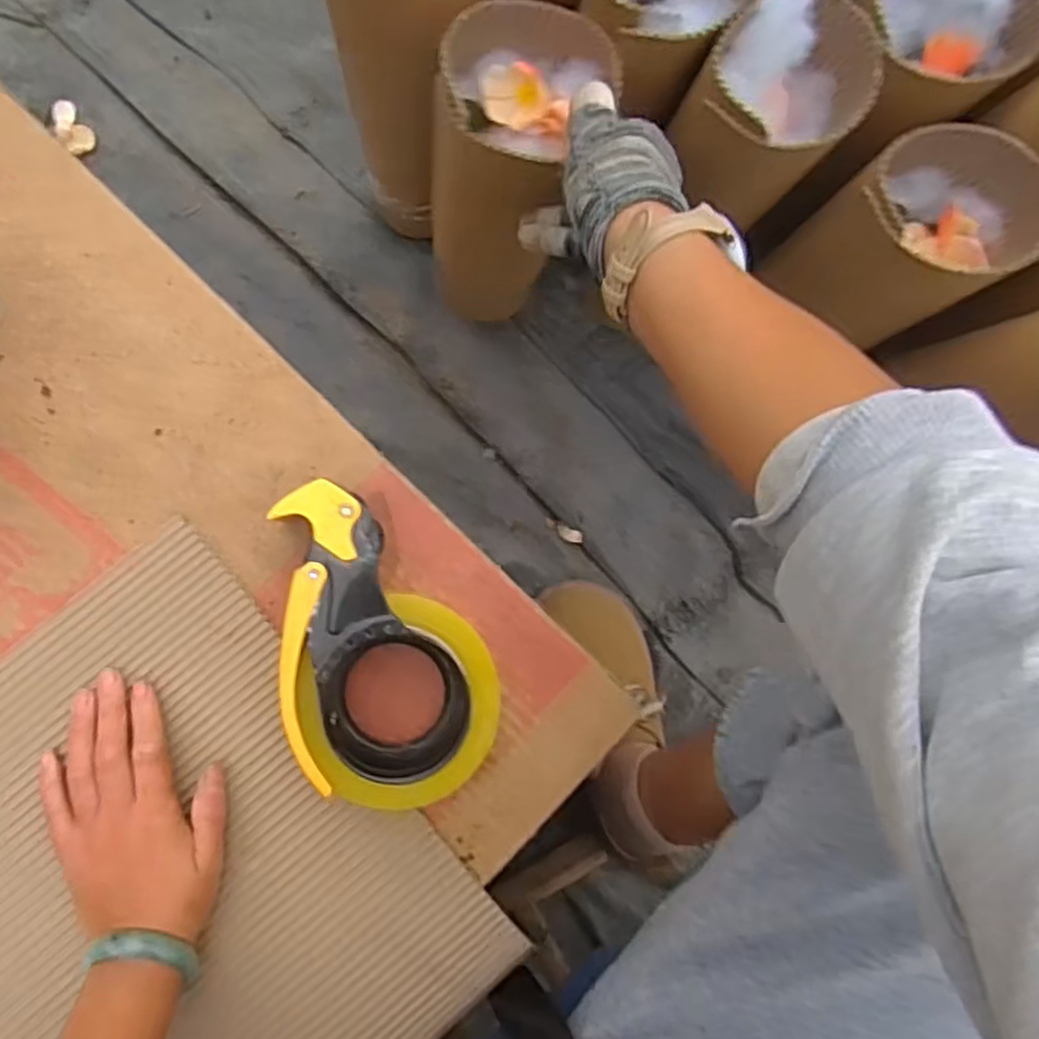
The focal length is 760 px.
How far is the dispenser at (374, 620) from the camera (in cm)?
42.4
